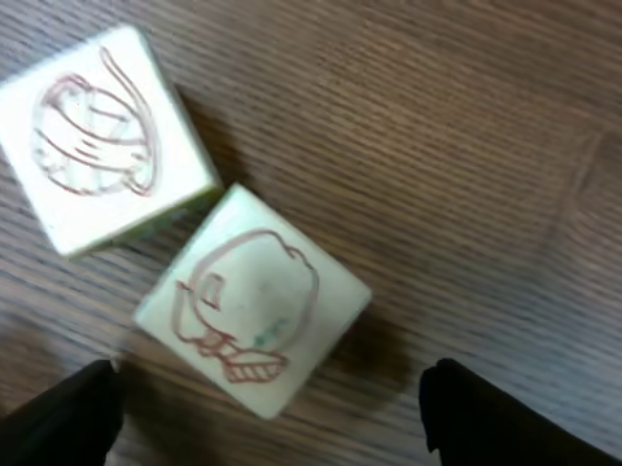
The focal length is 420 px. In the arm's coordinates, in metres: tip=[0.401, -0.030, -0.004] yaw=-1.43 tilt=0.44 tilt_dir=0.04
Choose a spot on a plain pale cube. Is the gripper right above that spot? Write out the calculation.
Plain pale cube: at (252, 308)
Going straight down, the gripper lands at: (272, 382)
Gap right in the image ≈ -0.005 m
Gap up in the image ≈ 0.021 m
Image right, in the arm's axes = (cos(yaw), sin(yaw)) = (cos(-1.43), sin(-1.43)) = (0.140, -0.990)
Image up, in the arm's axes = (-sin(yaw), cos(yaw)) = (0.990, 0.140)
Move = gap right * image right + gap up * image up = -0.005 * (0.140, -0.990) + 0.021 * (0.990, 0.140) = (0.020, 0.008) m
Target = tip + move = (0.401, -0.030) + (0.020, 0.008) = (0.421, -0.022) m
Length of the move = sqrt(0.020^2 + 0.008^2) = 0.022 m
Lined up (within 0.02 m)? 0.022 >= 0.02, so no
